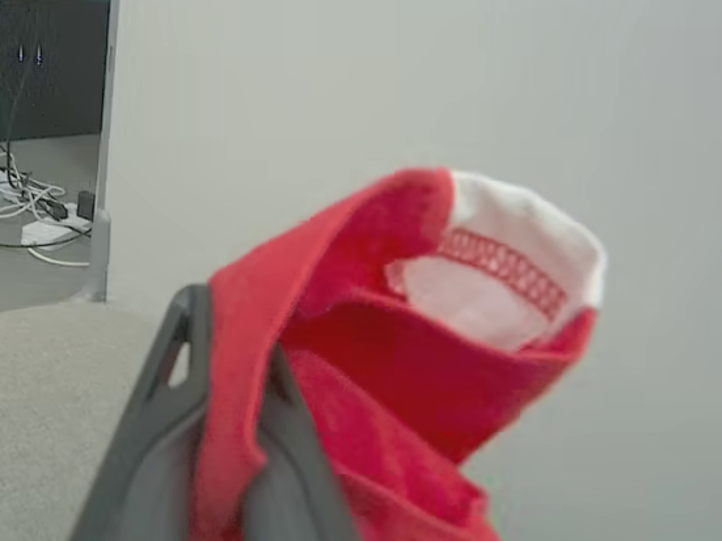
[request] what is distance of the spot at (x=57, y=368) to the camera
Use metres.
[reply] 0.465 metres
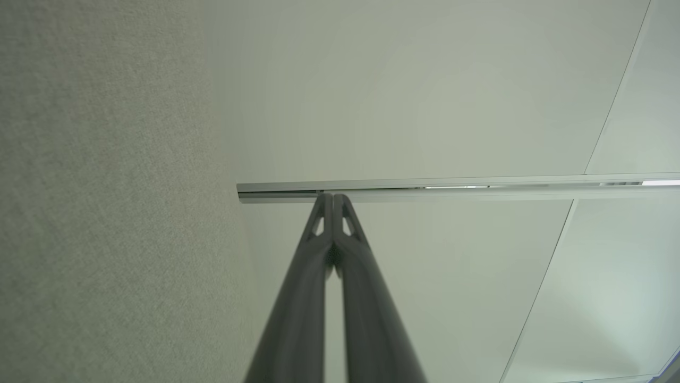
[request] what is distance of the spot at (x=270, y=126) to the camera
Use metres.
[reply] 0.665 metres
